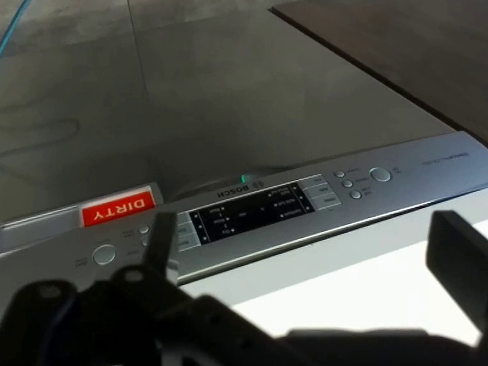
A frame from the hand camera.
Turned upside down by a half turn, would the image show the button at (x=105, y=252) in its right half? -> yes
If this photo were rotated 180 degrees, which side would the button at (x=105, y=252) be on, right or left? -> right
